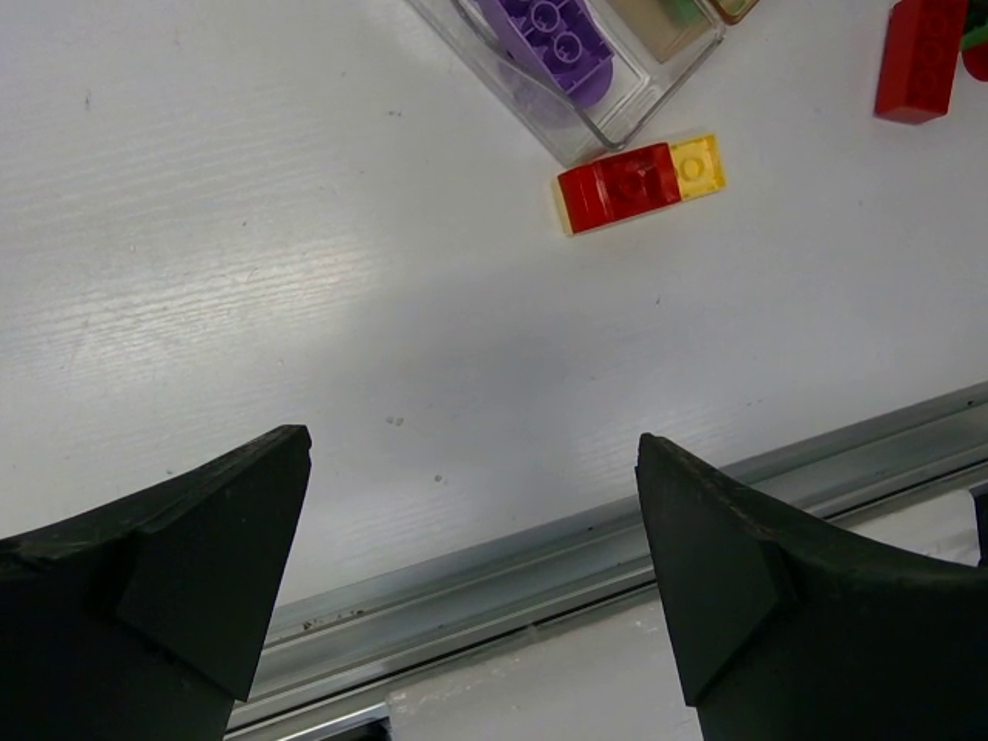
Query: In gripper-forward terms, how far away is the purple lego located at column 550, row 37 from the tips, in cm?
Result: 20.7 centimetres
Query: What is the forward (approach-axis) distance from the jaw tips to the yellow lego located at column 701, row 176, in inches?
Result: 8.7 inches
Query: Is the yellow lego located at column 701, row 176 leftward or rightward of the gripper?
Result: right
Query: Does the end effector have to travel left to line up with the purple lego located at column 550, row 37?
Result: nope
